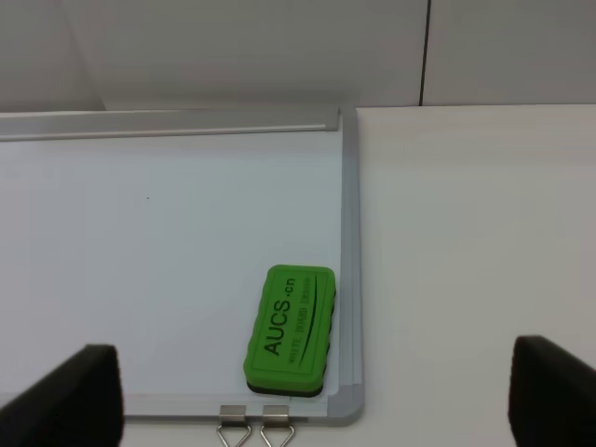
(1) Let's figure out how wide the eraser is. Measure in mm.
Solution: 58 mm
